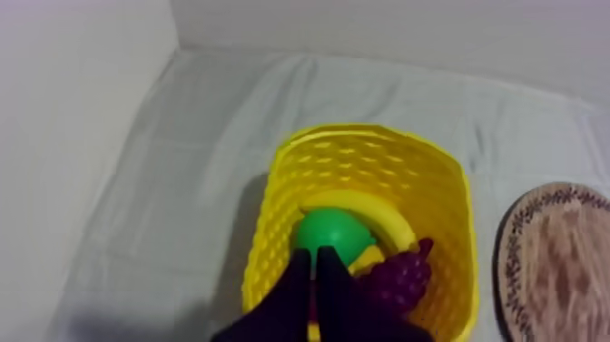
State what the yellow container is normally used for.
Holding and carrying things

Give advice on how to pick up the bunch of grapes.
Close the gripper gently around the bunch and lift it straight up so it clears the rim.

Pick the farther one: pixel (478, 171) or the yellow basket at (363, 159).
pixel (478, 171)

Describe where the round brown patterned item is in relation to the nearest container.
The round brown patterned item is to the right of the yellow basket.

please estimate depth for the green fruit at (331, 232)
Report lengths in cm.
around 34.7 cm

Please verify whether the lens is less than 80 cm from pixel (397, 43).
yes

